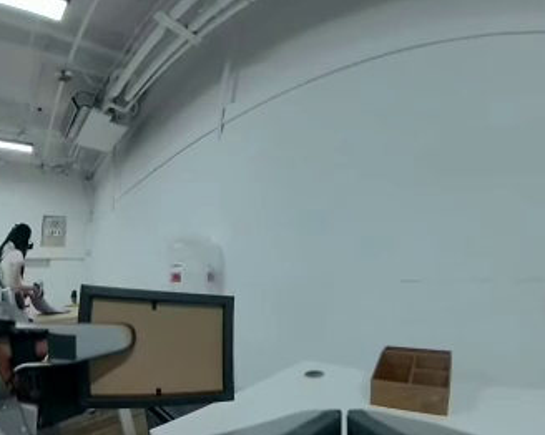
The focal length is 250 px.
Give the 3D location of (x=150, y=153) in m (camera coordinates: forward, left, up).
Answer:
(2.770, 1.306, 0.709)

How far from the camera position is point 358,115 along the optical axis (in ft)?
3.727

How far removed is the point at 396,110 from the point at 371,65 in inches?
12.86

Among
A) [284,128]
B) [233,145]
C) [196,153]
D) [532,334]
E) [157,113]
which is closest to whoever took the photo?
[532,334]

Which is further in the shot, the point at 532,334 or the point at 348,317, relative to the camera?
the point at 348,317

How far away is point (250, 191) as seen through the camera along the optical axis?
59.34 inches

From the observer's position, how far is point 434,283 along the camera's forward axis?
0.755m

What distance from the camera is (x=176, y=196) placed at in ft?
6.970

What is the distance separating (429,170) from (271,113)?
99.1cm

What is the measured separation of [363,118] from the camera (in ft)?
3.656

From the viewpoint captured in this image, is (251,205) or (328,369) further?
(251,205)

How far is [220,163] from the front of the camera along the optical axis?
5.832ft

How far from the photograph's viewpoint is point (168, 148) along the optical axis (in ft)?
7.998

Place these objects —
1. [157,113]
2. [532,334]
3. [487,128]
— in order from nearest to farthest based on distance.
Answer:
[532,334] < [487,128] < [157,113]

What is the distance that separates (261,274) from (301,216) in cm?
38.1

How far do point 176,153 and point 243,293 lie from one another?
58.01 inches

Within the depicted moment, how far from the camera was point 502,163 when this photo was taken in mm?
685

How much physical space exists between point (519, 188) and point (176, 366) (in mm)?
1055

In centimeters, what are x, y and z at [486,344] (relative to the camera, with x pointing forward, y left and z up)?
(57.5, -71.7, -40.3)

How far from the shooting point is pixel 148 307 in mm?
228

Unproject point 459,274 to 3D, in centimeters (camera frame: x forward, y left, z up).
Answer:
(70.3, -64.5, -17.3)

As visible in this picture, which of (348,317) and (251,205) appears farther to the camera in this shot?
(251,205)

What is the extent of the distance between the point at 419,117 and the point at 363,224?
0.519 m
